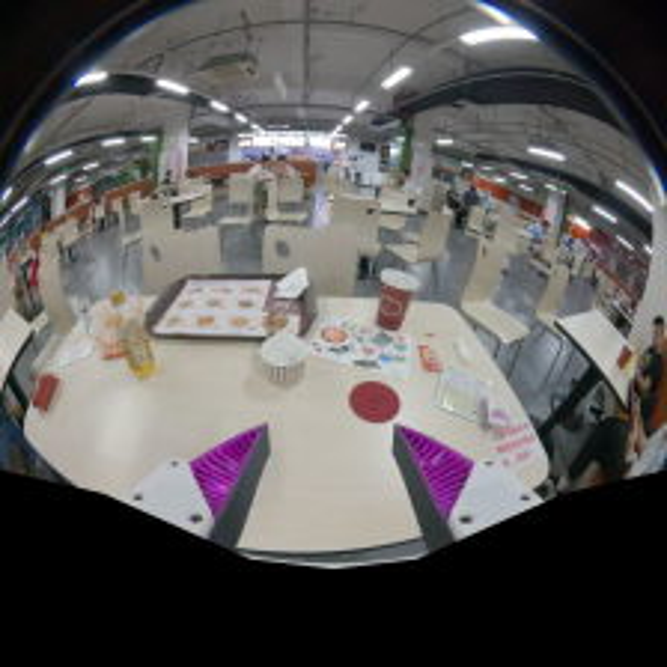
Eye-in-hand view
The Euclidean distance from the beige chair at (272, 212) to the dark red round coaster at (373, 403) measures 2.730 m.
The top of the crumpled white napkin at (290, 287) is 0.042 m above the tabletop.
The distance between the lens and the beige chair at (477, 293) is 1.465 m.
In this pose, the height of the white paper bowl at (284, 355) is 0.057 m.
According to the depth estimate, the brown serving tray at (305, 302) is 0.632 m from the camera.
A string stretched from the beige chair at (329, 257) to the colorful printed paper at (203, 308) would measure 0.493 m.
